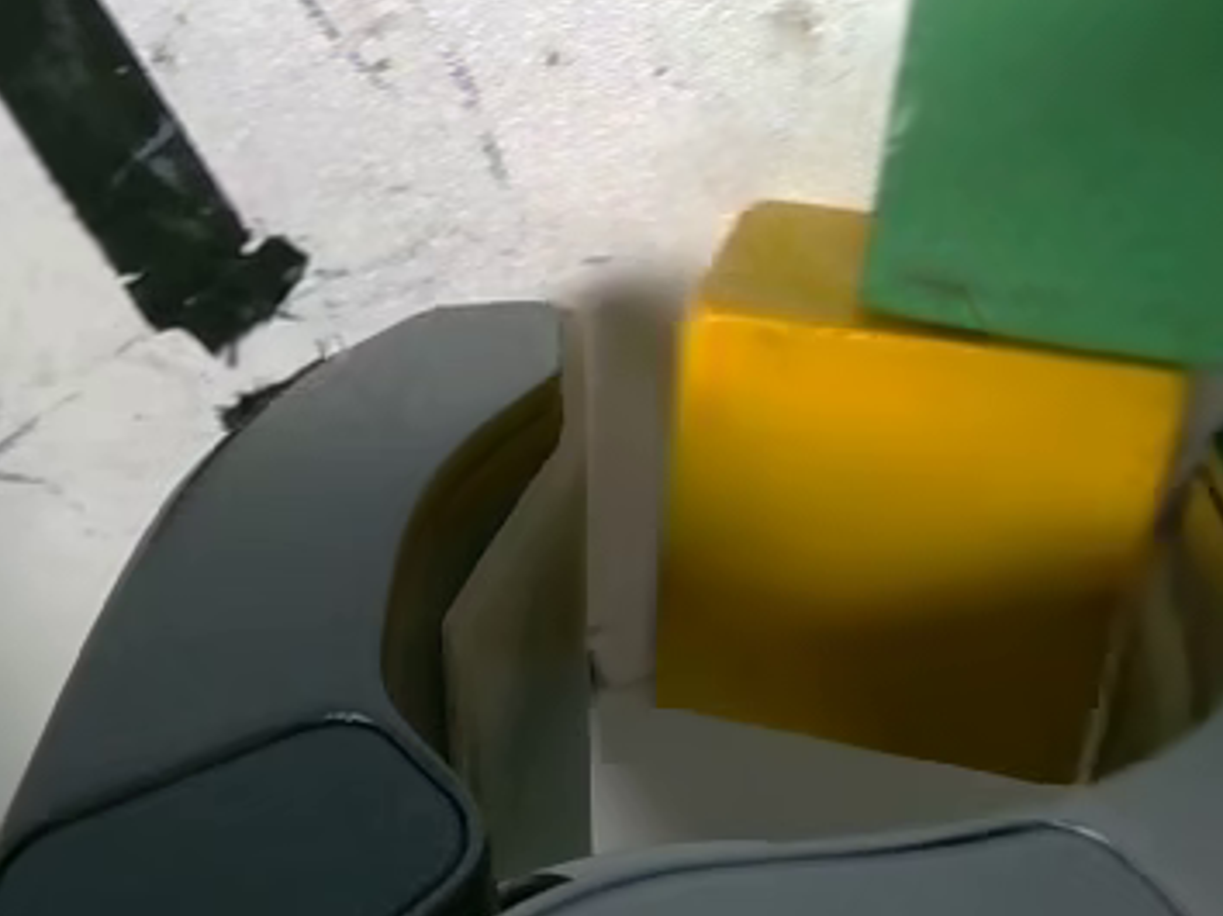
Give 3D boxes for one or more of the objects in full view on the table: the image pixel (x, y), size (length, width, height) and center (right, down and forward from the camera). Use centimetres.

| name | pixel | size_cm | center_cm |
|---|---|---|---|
| yellow cube | [889, 537] | [3.7, 3.6, 4.2] | [2.7, -0.1, 12.6] |

